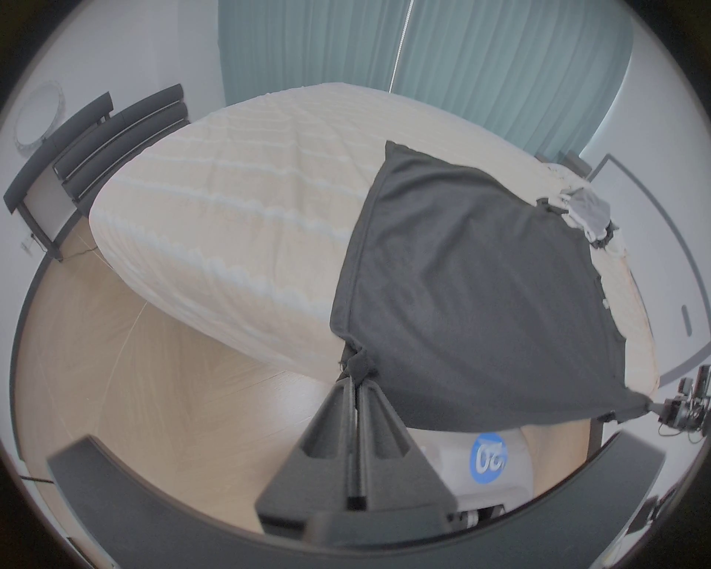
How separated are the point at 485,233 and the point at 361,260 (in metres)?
0.18

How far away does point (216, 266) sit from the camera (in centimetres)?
15.8

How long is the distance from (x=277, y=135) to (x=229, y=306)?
1.048 ft

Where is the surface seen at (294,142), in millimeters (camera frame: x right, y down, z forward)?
(-100, -238, 271)

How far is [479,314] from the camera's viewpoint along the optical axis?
15.9 centimetres

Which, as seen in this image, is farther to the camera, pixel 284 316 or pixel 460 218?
pixel 460 218

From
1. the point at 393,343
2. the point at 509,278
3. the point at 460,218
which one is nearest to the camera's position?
the point at 393,343

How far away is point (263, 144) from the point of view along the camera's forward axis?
0.862 ft

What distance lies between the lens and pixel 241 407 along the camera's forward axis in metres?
0.42

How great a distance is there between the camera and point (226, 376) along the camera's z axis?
0.45 metres

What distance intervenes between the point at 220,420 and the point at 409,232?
0.63 metres

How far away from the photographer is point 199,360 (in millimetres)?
455

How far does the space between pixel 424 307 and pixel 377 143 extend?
33.6cm

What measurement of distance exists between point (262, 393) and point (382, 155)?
61.6 centimetres

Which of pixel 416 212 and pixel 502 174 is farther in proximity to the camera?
pixel 502 174

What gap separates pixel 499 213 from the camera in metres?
0.26

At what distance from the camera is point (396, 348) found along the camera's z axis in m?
0.14

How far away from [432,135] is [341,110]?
0.26 m

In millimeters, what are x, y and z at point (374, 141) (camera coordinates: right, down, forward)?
(39, -279, 321)

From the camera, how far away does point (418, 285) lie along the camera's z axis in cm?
16.9

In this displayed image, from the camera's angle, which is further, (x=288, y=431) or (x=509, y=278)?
(x=288, y=431)

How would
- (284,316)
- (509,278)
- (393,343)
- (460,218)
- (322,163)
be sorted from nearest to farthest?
(393,343), (284,316), (509,278), (460,218), (322,163)

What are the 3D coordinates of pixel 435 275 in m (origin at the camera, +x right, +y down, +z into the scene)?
(0.078, -0.008, 0.177)
